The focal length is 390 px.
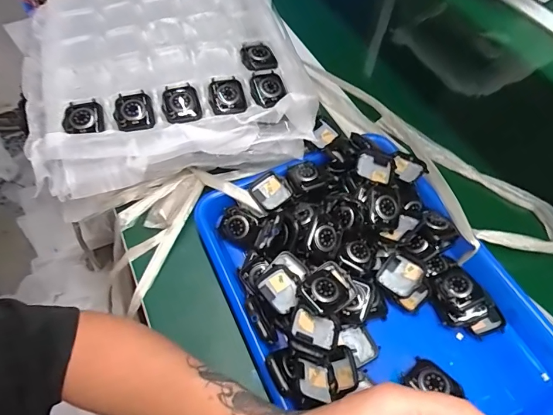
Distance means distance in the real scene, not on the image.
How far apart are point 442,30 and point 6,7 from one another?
3.384ft

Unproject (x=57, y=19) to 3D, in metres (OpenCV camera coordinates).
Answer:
(-0.286, -0.245, 0.504)

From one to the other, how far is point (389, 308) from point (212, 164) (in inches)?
9.60

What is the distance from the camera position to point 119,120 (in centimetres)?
39.4

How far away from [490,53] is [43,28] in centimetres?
78.2

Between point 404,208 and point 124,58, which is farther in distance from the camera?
point 124,58

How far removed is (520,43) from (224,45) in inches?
25.59

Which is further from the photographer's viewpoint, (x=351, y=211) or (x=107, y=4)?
(x=107, y=4)

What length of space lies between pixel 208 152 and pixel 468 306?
11.49 inches

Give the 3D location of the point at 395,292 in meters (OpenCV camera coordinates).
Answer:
(0.113, 0.081, 0.366)

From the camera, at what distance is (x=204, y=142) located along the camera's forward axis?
39.6cm

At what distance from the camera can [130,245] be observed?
16.44 inches

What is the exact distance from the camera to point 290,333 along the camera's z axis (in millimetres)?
329

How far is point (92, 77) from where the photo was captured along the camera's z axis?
428 mm

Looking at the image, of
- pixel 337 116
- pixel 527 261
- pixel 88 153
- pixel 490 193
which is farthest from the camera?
pixel 337 116

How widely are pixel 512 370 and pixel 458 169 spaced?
23.5cm

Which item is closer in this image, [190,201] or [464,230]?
[464,230]

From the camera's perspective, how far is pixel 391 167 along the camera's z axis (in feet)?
1.385

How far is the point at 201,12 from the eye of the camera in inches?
19.15

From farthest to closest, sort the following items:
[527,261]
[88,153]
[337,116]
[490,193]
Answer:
[337,116], [490,193], [527,261], [88,153]

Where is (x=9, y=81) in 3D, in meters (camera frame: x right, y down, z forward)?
(-0.952, -0.447, 1.372)

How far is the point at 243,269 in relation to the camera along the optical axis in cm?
38.1

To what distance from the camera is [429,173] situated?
0.421 m
